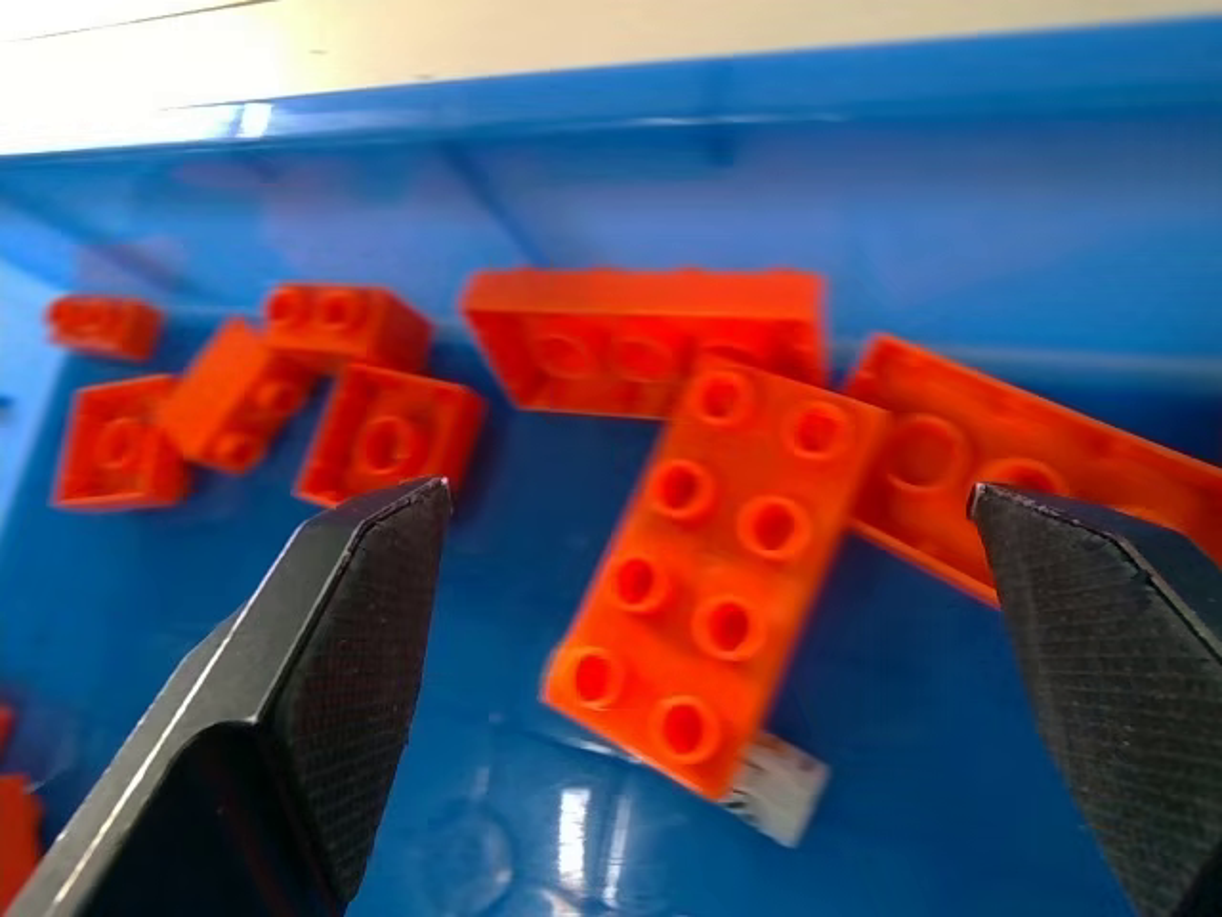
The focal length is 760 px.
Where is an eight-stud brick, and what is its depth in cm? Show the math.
Position in the image: (722, 570)
Edge pixels: (629, 749), (804, 384)
Size in pixels = sqrt((804 - 629)^2 + (749 - 384)^2) = 405 px
True size ≈ 6.2 cm
Depth = focal length * true size / size in pixels = 760 * 6.2 / 405 = 11.6 cm
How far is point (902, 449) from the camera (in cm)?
12.0
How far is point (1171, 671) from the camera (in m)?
0.065
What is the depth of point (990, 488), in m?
0.100
